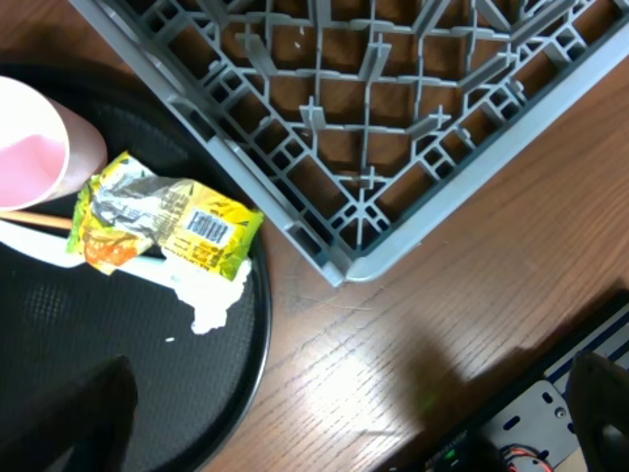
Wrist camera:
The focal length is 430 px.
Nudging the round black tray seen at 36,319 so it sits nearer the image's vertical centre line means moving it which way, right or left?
right

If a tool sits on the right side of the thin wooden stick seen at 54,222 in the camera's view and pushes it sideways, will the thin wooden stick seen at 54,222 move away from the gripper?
yes

